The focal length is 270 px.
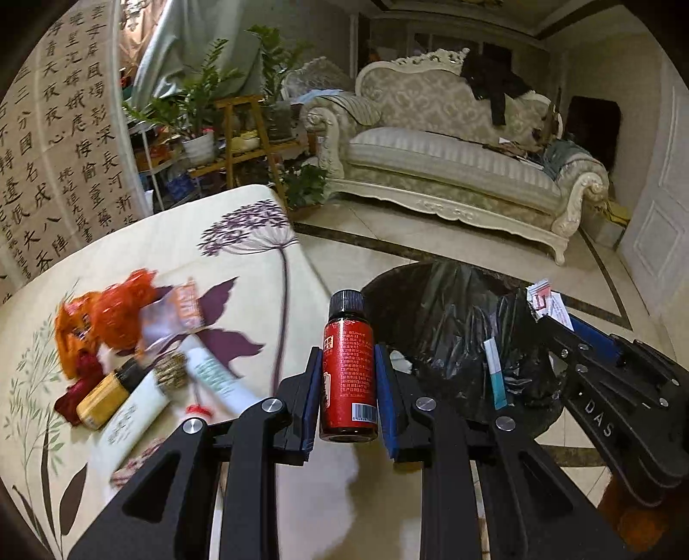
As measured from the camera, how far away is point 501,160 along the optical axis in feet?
3.699

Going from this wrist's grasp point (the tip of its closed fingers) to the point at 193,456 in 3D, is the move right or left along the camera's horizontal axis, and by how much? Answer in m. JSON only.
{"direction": "left", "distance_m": 0.041}

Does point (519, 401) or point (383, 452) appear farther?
point (519, 401)

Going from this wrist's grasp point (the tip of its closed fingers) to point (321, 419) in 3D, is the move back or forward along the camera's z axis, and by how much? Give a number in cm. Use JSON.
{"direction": "back", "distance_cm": 3.4}

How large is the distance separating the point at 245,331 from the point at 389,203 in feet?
5.342

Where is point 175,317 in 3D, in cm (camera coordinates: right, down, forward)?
(-13.3, 2.2, 17.1)

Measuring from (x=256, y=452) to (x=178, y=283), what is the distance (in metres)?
0.221

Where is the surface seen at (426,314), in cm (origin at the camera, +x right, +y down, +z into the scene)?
(11.2, 3.6, 36.7)

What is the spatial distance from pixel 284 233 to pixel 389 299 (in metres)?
0.166

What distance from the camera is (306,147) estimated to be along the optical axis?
2439 millimetres

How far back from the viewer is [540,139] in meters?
1.230

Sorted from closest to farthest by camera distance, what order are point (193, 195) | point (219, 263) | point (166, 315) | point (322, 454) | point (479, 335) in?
point (322, 454)
point (166, 315)
point (219, 263)
point (479, 335)
point (193, 195)

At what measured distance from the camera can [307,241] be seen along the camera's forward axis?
136.0 cm

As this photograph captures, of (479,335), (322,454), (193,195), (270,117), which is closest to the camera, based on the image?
(322,454)

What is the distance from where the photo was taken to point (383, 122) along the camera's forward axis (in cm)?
168.3

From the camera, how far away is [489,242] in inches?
54.68

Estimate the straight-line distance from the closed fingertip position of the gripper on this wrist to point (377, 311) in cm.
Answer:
21.7

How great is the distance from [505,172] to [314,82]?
8.513 feet

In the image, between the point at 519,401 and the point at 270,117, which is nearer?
the point at 519,401

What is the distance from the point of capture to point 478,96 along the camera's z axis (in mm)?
1319

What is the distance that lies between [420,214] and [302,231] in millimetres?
736

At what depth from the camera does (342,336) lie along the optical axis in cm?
11.3

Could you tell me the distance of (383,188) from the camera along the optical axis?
1.455 meters

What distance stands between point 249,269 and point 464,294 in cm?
28.9

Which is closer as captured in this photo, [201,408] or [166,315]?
[201,408]

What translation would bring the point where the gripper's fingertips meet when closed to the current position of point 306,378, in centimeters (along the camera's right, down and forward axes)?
(-1.5, -0.1, -3.5)

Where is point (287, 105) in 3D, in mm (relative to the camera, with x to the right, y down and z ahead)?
(-295, -898, 1042)
